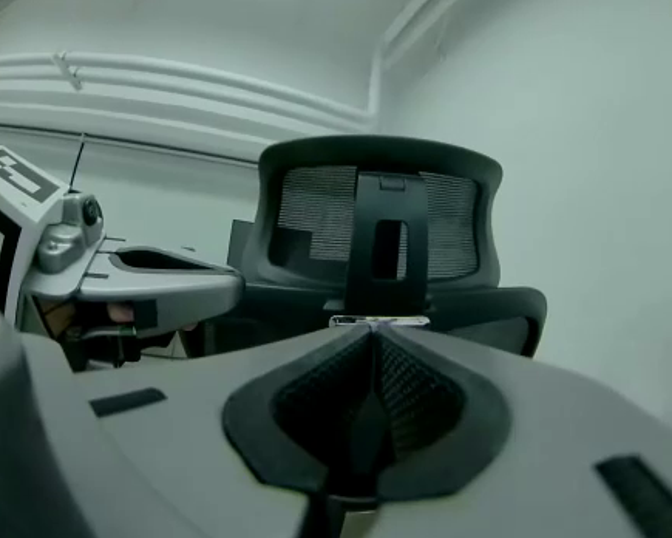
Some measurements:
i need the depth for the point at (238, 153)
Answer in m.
1.716
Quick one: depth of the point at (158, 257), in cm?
16.5
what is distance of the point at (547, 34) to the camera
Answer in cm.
52.7
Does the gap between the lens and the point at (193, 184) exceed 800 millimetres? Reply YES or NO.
YES
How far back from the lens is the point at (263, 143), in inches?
66.4
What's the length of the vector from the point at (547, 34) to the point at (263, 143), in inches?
82.2
